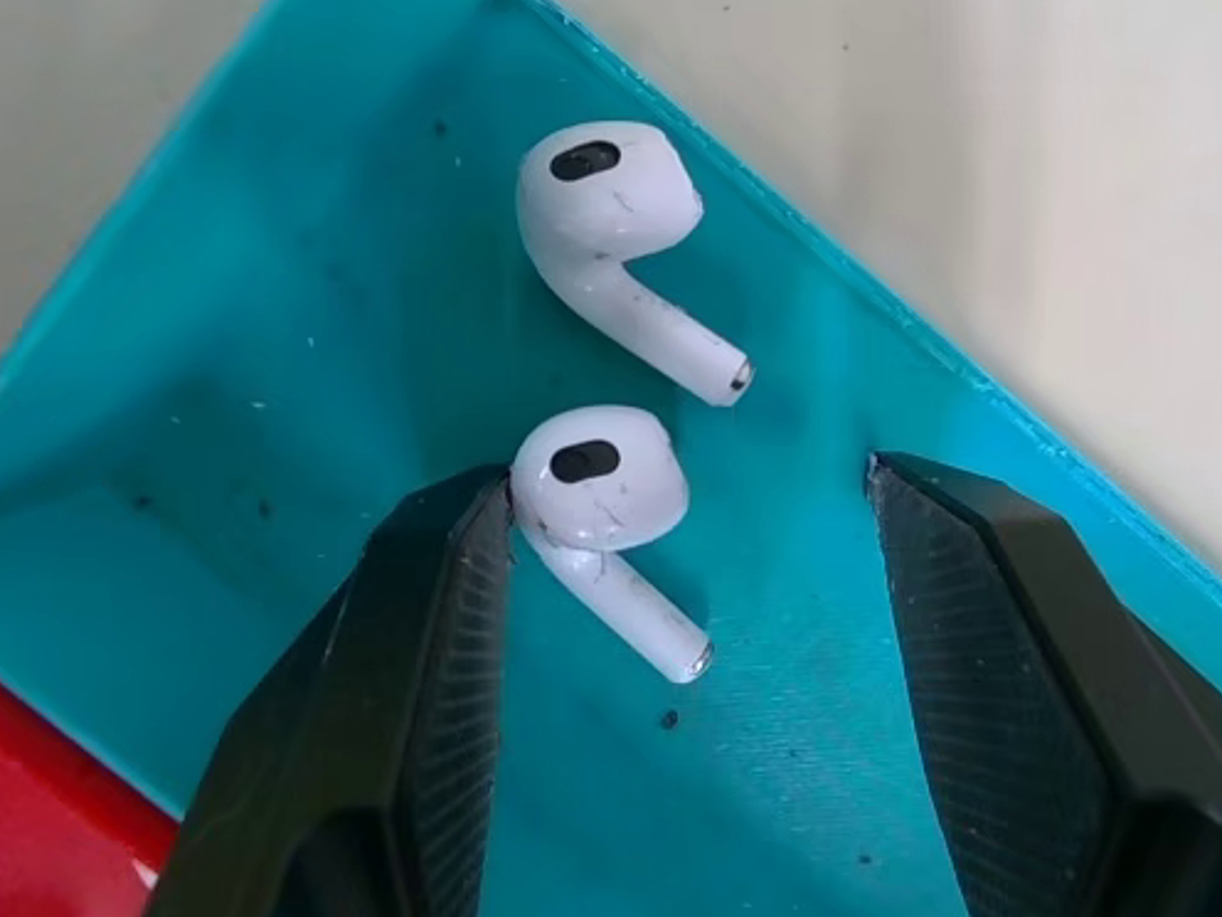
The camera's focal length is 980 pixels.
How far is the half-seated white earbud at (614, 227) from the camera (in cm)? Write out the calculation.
Real size ≈ 2.5 cm
Endpoints: (584, 126), (657, 369)
Apparent size = √((657 − 584)² + (369 − 126)²) = 254 px
Distance = focal length × real size / apparent size = 980 × 2.5 / 254 = 9.6 cm
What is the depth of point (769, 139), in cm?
10.9
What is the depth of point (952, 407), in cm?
11.0
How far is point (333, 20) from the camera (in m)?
0.081
